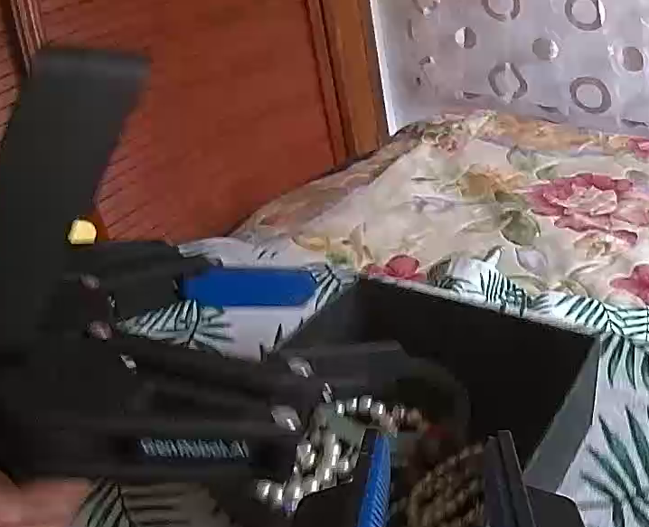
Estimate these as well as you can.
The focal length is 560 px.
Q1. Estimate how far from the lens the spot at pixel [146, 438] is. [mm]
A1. 129 mm

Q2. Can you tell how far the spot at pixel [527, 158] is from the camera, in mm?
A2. 1206 mm

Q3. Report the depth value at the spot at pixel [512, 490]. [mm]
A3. 88 mm

